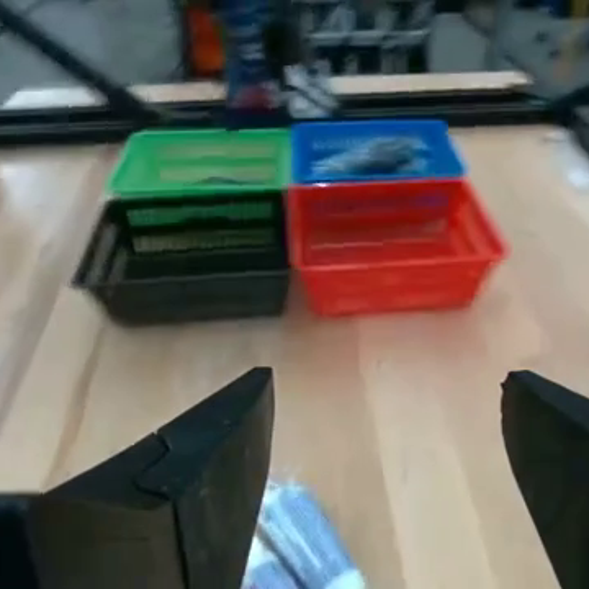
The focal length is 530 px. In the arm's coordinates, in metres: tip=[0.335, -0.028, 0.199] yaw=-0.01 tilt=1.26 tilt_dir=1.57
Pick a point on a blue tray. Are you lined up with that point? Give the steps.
Blue tray: pixel (321, 139)
Spot straight below the gripper: below the image
Gap right in the image ≈ -0.028 m
Gap up in the image ≈ 0.420 m
Image right, in the arm's axes = (cos(yaw), sin(yaw)) = (cos(-0.01), sin(-0.01)) = (1.000, -0.010)
Image up, in the arm's axes = (-sin(yaw), cos(yaw)) = (0.010, 1.000)
Move = gap right × image right + gap up × image up = -0.028 × (1.000, -0.010) + 0.420 × (0.010, 1.000) = (-0.024, 0.420) m
Goal = tip + move = (0.335, -0.028) + (-0.024, 0.420) = (0.311, 0.392) m
Length of the move = √((-0.024)² + 0.420²) = 0.421 m
Lined up (within 0.02 m)? 0.421 ≥ 0.02, so no
